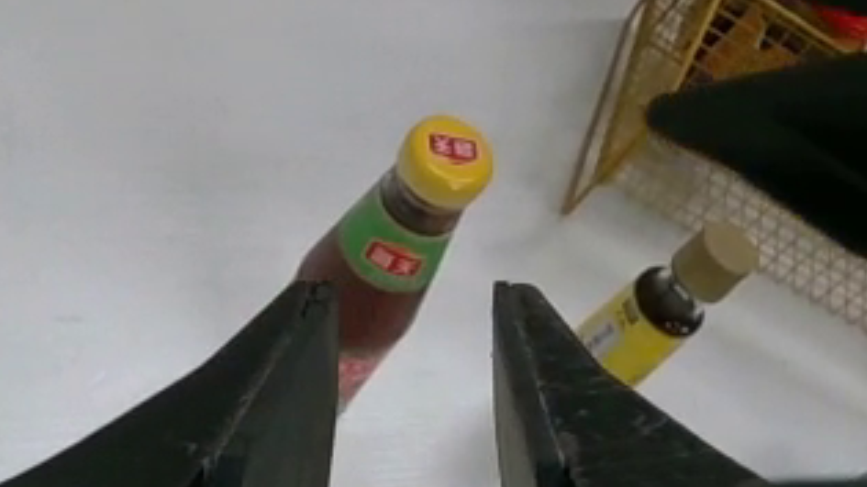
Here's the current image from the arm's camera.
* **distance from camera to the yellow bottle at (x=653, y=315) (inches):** 19.0
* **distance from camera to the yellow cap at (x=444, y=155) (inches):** 14.5
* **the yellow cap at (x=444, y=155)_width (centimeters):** 3.3
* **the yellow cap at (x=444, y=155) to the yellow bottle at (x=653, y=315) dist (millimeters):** 162
